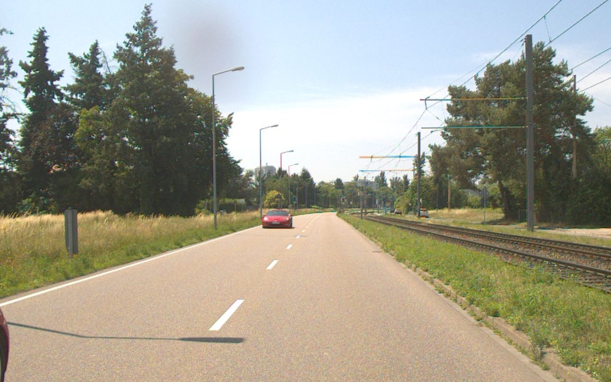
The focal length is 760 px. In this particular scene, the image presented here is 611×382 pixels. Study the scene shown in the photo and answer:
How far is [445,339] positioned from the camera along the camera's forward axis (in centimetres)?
873

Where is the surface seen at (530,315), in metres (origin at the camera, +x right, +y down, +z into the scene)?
(2.73, 1.45, 9.05)

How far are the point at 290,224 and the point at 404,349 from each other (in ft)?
143

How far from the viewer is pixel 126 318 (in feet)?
34.1

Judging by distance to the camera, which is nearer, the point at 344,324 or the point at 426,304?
the point at 344,324

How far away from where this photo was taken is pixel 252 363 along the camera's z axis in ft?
24.1

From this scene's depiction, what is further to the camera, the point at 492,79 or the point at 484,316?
the point at 492,79

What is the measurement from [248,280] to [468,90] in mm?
66905

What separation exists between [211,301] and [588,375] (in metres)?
7.17

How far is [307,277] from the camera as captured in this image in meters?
16.5

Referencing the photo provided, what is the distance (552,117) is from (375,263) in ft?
154

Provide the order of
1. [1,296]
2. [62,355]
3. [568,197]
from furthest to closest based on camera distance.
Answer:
[568,197] → [62,355] → [1,296]

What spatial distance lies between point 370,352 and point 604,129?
195 feet

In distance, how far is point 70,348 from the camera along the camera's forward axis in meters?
8.34

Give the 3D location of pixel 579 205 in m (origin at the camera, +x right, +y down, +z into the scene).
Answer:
(21.21, 1.06, 57.51)

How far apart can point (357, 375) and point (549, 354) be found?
2.02 meters

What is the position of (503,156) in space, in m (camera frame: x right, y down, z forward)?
(16.09, -2.65, 60.68)

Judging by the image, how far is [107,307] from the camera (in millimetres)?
11640

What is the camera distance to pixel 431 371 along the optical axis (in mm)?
7028

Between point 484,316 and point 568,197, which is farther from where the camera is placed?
point 568,197

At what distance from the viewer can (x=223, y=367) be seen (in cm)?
732

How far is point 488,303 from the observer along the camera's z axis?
10358 millimetres

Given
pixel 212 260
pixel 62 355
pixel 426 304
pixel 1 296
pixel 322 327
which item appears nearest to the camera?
pixel 1 296
